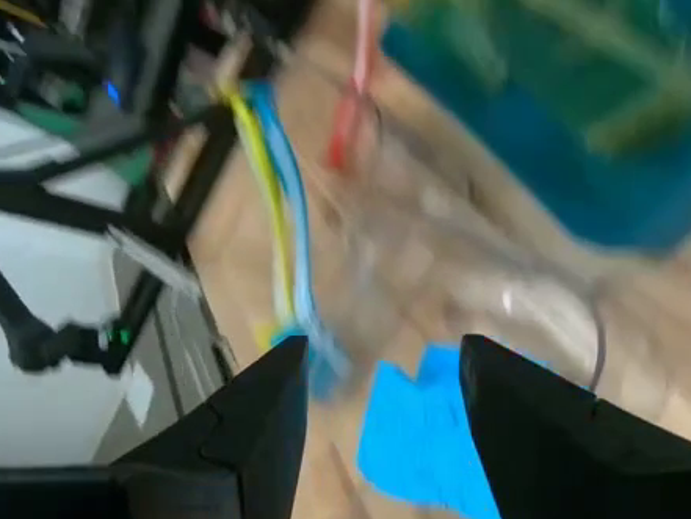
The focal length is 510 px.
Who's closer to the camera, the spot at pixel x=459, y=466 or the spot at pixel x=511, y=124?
spot at pixel x=459, y=466
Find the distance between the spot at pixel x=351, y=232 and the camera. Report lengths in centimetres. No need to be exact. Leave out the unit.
46
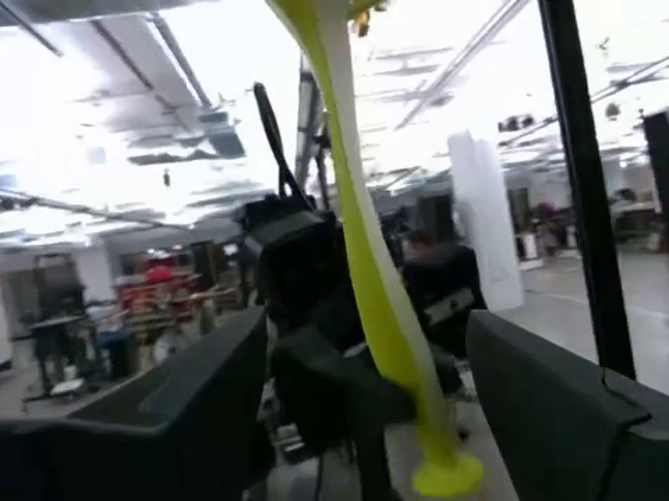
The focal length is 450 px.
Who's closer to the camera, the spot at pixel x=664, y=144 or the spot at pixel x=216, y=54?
spot at pixel x=664, y=144
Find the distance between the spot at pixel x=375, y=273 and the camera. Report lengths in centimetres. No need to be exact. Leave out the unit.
16
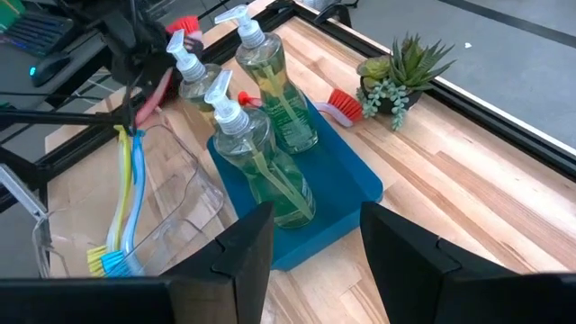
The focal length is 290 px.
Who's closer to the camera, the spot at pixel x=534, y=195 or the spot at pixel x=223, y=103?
spot at pixel x=223, y=103
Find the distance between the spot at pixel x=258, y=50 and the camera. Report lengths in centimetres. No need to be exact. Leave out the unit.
35
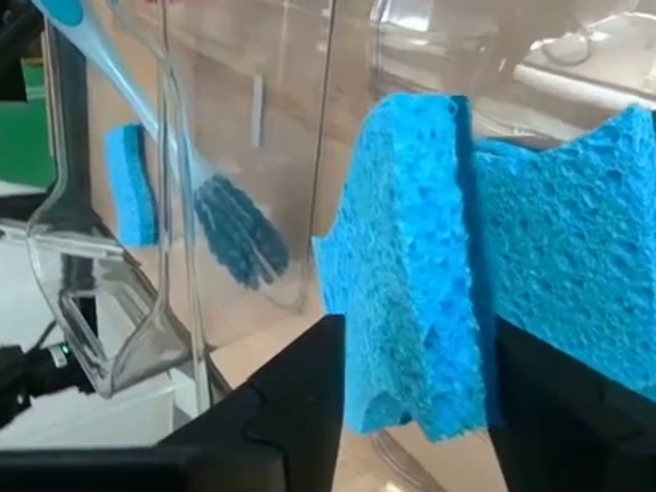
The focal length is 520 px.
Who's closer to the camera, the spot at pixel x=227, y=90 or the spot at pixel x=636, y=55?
spot at pixel x=636, y=55
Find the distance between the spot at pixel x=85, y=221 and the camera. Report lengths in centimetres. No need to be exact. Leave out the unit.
61
